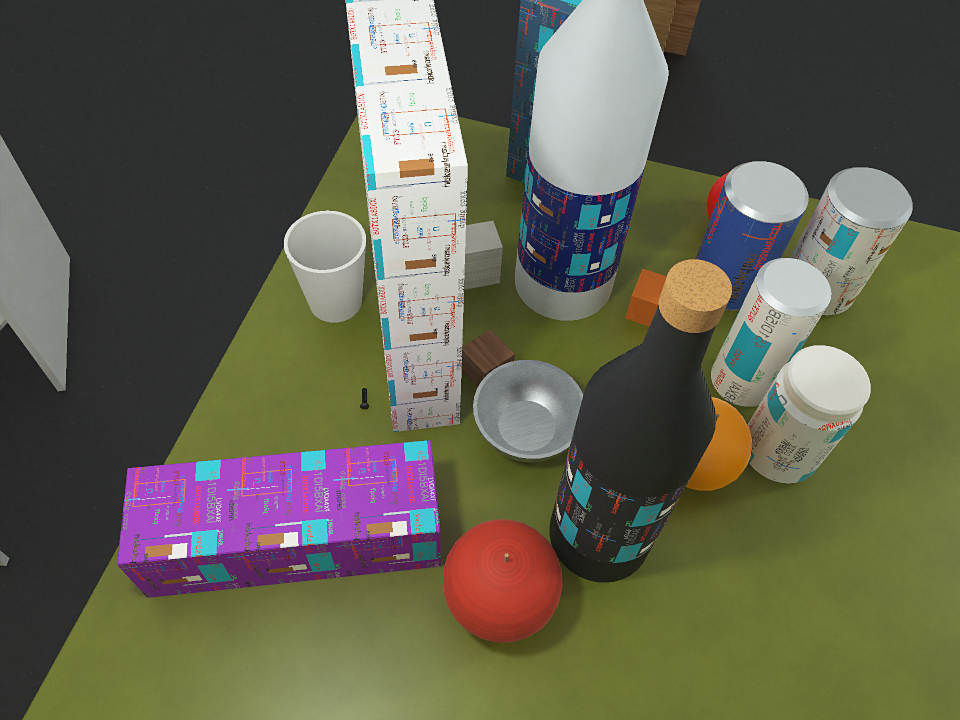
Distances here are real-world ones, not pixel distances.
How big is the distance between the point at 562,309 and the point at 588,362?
51 millimetres

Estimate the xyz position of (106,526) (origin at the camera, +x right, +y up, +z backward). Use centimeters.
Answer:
(-67.1, -29.9, -155.0)

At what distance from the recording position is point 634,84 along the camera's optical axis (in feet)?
1.813

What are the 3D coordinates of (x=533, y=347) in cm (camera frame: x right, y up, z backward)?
(4.6, 1.1, -73.6)

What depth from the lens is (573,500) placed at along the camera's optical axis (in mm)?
552

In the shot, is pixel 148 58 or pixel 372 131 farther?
pixel 148 58

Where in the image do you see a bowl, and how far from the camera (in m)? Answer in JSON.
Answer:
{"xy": [527, 410], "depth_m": 0.697}

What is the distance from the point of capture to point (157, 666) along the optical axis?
584 millimetres

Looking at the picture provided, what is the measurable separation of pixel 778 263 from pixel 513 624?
0.315 meters

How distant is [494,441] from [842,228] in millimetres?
320

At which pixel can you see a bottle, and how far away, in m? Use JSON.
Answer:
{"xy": [640, 433], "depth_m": 0.458}

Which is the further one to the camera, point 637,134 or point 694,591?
point 694,591

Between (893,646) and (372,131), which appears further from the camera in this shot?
(893,646)

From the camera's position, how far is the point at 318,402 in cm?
69.9

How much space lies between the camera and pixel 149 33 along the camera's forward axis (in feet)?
7.550

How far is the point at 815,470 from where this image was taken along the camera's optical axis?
2.193 feet

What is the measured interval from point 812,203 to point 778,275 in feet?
0.874

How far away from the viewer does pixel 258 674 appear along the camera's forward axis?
583mm

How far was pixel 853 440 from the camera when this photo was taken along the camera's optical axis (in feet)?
2.287
